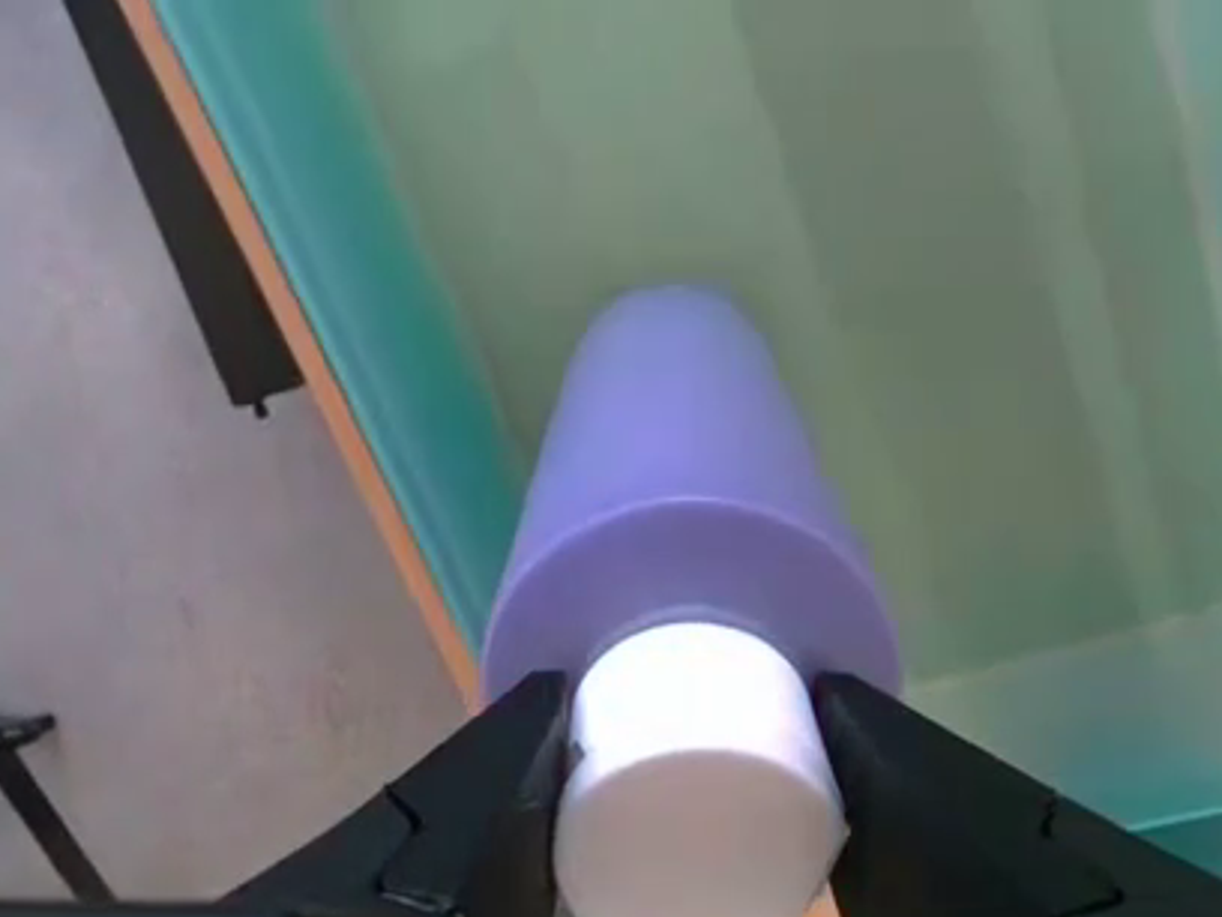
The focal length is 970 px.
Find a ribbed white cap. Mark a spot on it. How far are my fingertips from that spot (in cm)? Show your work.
Where the fingertips would meet: at (685, 715), depth ≈ 11.0 cm
Ribbed white cap: at (702, 825), depth ≈ 8.7 cm
Ahead = object depth - fingertip depth = 8.7 - 11.0 = -2.3 cm
Right of the fingertips ≈ -0.1 cm
Down from the fingertips ≈ 0.6 cm
Total distance = √(ahead² + right² + down²) = √((-2.3)² + (-0.1)² + 0.6²) = 2.4 cm
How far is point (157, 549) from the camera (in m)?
1.272
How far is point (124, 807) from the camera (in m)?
1.440
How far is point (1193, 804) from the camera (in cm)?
22.0
